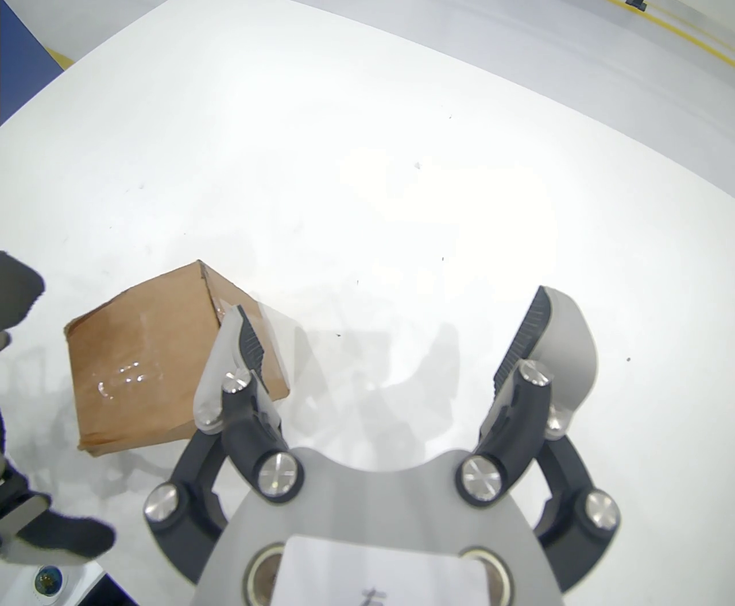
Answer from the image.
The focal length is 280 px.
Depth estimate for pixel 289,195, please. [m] The depth is 0.264 m.
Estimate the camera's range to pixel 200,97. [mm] Roughly 312 mm from the viewpoint.
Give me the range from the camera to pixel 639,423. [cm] Pixel 639,423 sits about 20.0 cm away.
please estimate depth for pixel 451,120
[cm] Somewhere near 30.5 cm.
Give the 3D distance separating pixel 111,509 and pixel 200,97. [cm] 41.3 cm or so.
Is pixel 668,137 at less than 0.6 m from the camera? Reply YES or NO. NO
